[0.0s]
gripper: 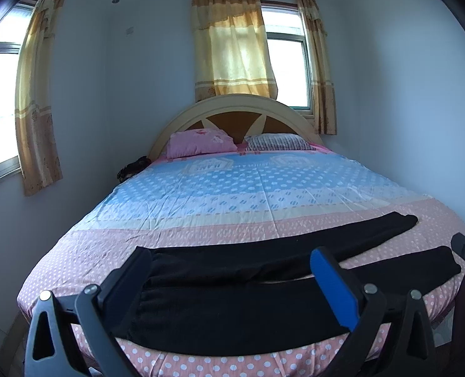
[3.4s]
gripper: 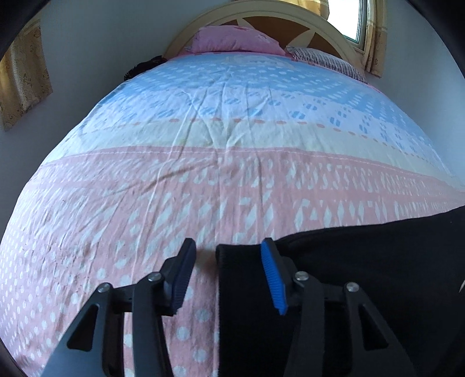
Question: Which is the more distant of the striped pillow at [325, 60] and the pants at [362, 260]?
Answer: The striped pillow.

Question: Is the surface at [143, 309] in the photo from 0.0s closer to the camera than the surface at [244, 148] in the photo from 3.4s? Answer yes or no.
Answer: No.

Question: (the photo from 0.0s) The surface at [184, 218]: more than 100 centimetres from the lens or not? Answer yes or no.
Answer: No.

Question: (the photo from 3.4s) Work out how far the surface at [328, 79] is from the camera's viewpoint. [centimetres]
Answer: Around 54 centimetres.

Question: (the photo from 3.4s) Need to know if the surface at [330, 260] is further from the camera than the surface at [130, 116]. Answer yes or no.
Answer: No.

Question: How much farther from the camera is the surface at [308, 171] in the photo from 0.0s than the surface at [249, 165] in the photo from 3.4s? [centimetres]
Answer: 84 centimetres.

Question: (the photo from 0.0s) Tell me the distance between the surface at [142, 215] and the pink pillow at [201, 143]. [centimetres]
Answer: Around 101 centimetres.

